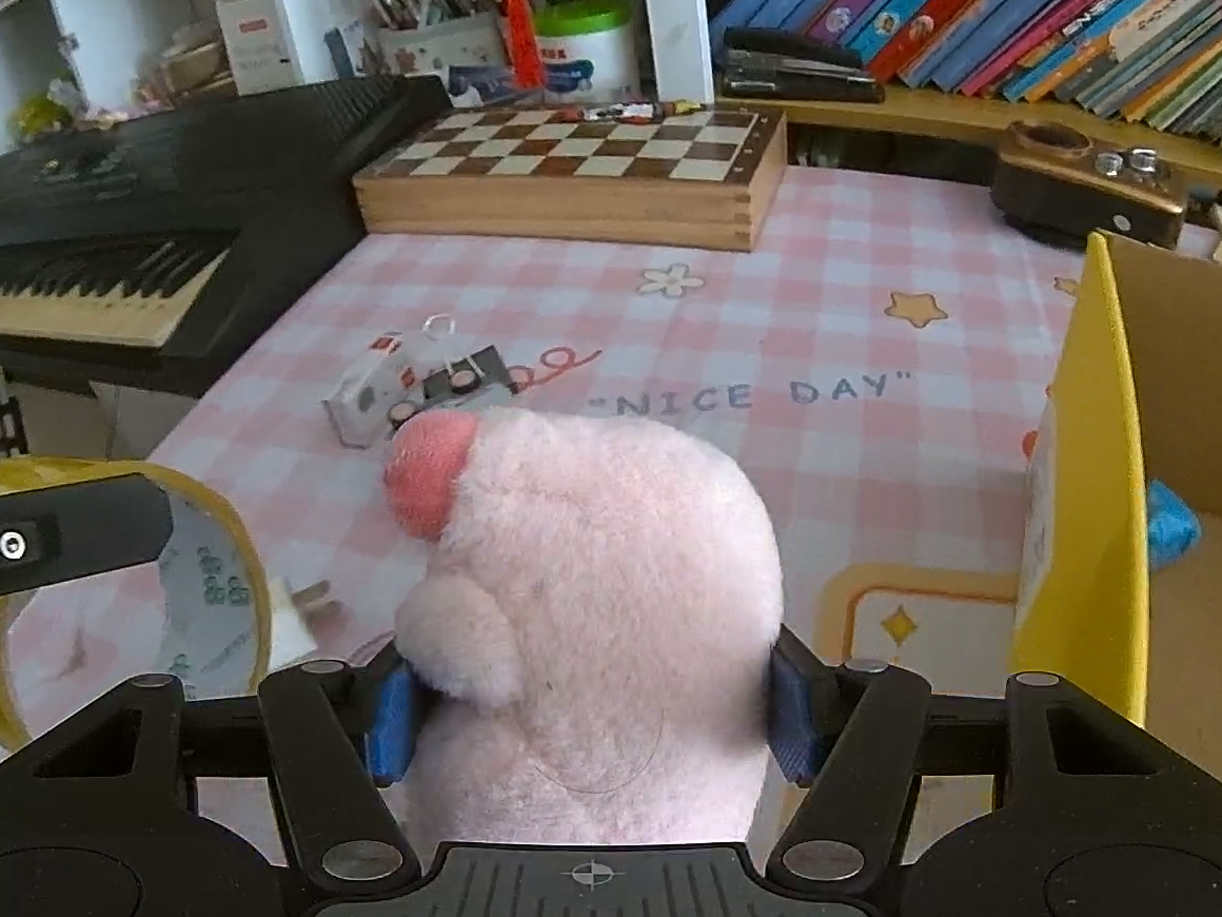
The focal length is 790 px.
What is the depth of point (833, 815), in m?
0.062
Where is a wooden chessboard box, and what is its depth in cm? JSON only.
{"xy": [582, 173], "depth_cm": 47.7}
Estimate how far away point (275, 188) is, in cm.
56.4
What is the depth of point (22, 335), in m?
0.554
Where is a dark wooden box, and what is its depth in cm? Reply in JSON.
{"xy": [1084, 195], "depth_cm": 40.8}
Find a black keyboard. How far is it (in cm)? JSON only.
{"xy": [106, 273], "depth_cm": 57.0}
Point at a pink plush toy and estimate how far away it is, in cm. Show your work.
Position in the image: (604, 609)
Edges: (395, 633), (782, 619)
Span in the image = √((782 − 395)² + (633 − 619)²) = 387 px
Physical span ≈ 5.7 cm
Distance = focal length × physical span ÷ span in the image = 790 × 5.7 ÷ 387 = 11.6 cm
